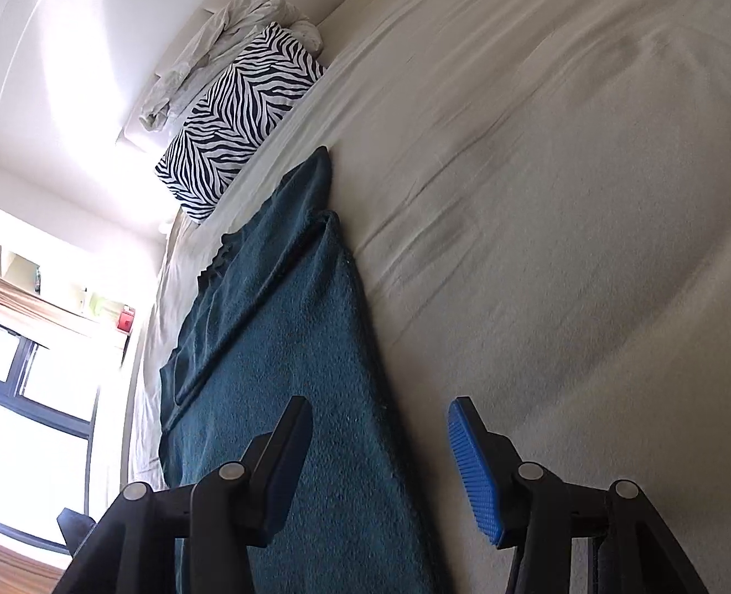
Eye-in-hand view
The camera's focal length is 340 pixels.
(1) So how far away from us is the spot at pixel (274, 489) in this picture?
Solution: That's 0.071 meters.
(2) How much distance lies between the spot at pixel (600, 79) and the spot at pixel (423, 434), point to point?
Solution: Best guess: 0.252 meters.
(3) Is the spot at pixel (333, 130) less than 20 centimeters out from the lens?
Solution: No.
